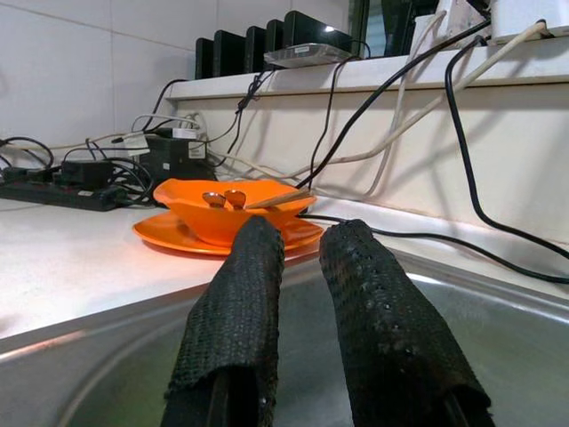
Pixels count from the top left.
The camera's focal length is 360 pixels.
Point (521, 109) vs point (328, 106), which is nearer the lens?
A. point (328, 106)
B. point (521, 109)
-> B
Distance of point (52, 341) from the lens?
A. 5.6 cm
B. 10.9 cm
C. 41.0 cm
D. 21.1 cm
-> D
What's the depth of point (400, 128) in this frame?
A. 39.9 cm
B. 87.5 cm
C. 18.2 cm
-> A
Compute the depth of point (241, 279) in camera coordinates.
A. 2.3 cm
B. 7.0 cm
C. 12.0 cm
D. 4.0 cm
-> B
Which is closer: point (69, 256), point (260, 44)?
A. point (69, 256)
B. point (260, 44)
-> A
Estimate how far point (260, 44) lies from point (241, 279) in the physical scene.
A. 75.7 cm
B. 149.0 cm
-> A
